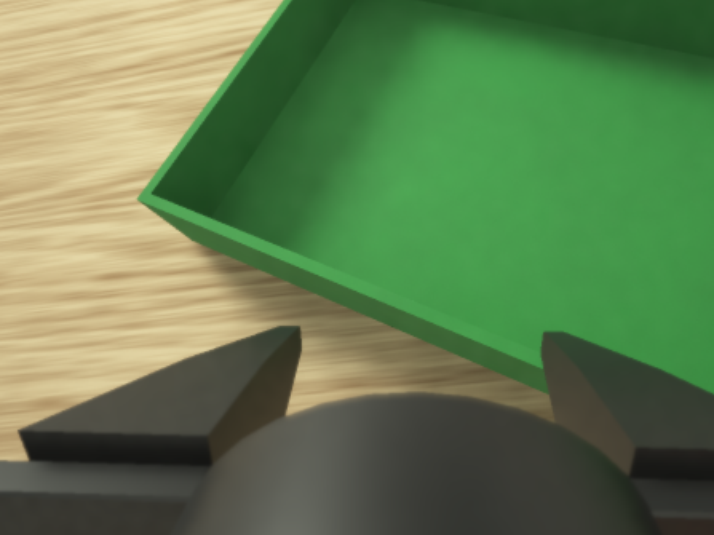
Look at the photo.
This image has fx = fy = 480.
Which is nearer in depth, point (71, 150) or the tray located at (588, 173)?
the tray located at (588, 173)

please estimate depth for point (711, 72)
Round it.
8 inches

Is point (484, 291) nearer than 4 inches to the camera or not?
nope

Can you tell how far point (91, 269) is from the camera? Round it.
10 inches

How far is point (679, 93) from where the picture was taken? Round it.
8 inches

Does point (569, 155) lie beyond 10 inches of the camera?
nope

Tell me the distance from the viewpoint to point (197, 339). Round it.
9 inches

